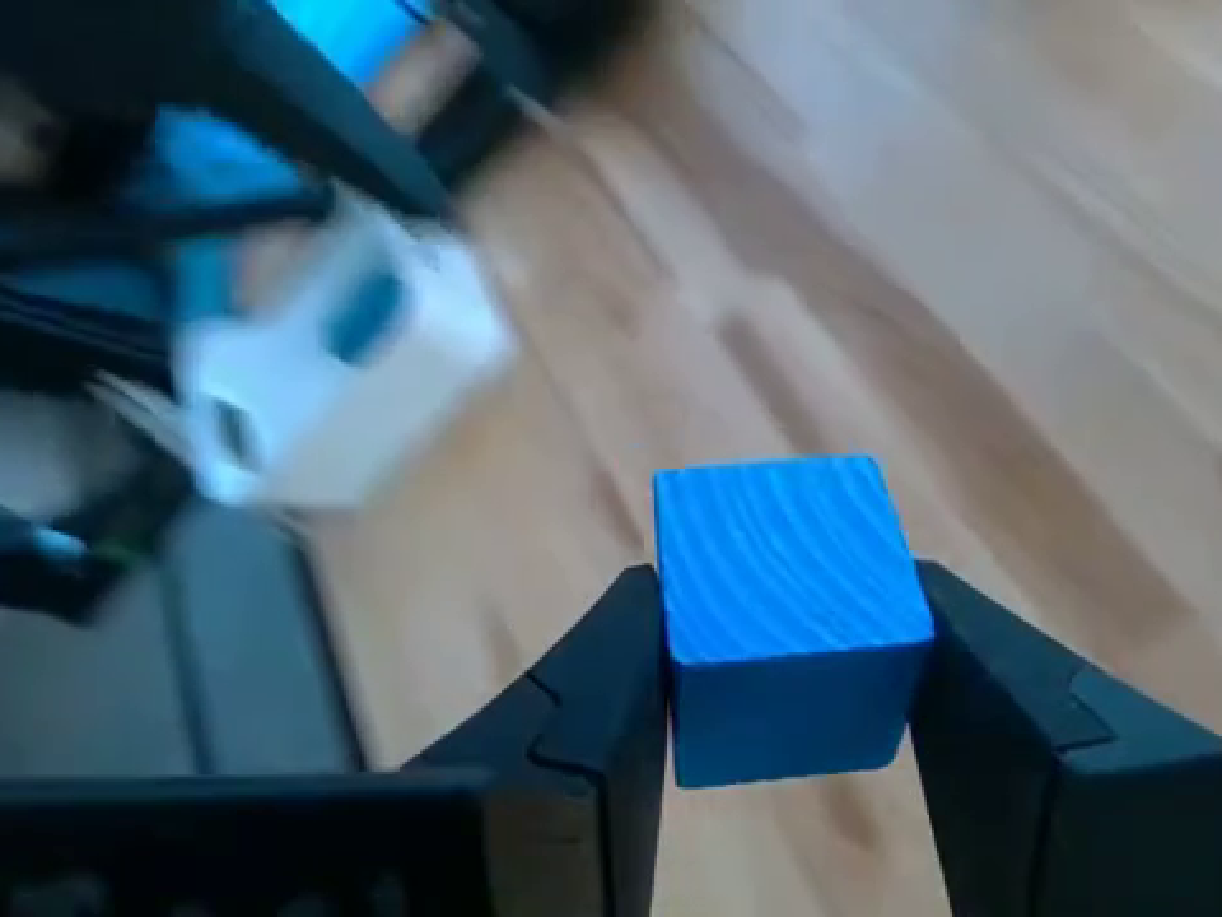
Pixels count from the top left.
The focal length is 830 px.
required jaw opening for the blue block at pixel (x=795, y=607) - 2.8 centimetres
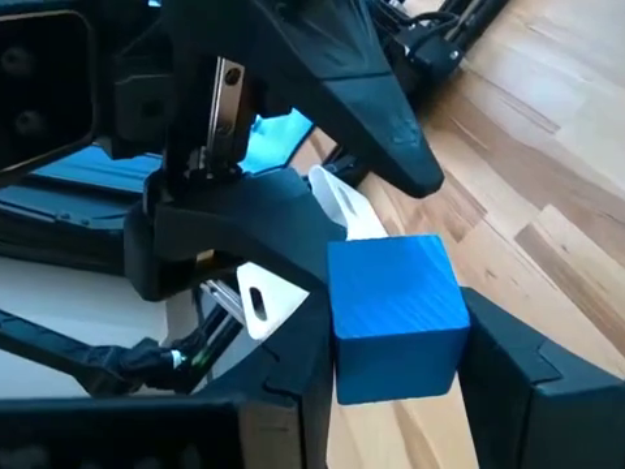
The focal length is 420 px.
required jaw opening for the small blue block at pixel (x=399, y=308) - 2.9 centimetres
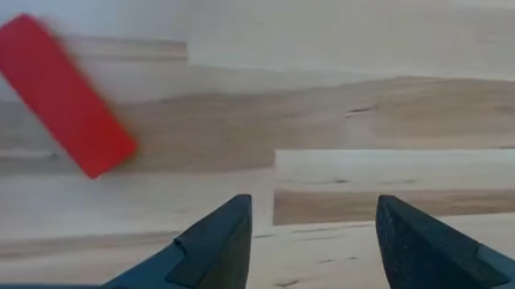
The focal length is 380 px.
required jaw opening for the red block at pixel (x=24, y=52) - 2.6 centimetres
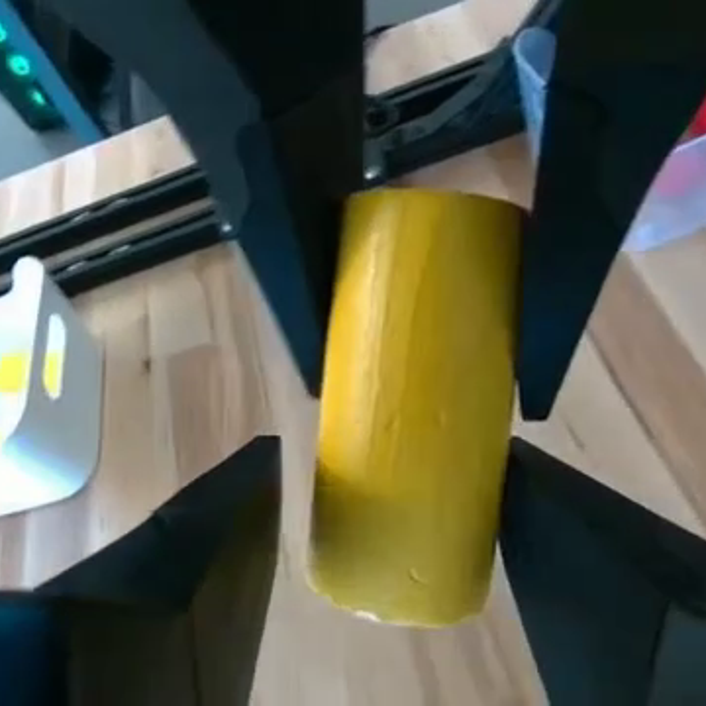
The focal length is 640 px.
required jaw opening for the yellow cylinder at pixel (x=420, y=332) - 2.7 centimetres
